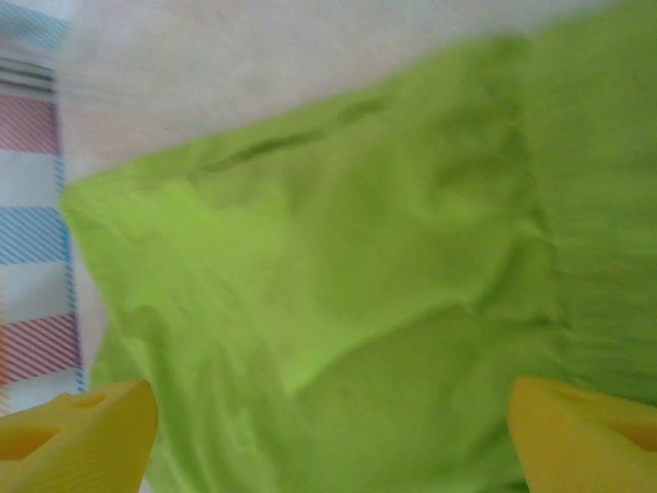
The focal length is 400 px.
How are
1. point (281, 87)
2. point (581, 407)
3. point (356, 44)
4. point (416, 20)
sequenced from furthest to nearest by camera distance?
point (281, 87) > point (356, 44) > point (416, 20) > point (581, 407)

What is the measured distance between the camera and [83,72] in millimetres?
488

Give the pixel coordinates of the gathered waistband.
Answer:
(594, 204)

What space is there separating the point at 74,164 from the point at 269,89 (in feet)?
1.361

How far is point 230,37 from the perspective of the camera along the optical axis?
281 mm

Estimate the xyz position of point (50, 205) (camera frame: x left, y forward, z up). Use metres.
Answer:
(0.440, 0.645, 0.068)

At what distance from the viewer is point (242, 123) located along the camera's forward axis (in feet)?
0.909

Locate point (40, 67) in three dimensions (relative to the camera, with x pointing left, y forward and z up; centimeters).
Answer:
(44.0, 62.1, 28.1)

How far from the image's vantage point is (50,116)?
0.657 metres

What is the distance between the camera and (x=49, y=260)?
2.090ft

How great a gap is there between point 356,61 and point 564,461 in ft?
0.633

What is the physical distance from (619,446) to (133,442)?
9.0 cm

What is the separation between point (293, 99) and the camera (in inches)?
9.52

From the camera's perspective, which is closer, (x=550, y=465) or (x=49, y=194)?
(x=550, y=465)

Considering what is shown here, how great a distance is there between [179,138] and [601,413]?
0.340 metres

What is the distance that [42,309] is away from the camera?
0.624 metres

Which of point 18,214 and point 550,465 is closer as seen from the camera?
point 550,465

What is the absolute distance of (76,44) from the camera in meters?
0.501
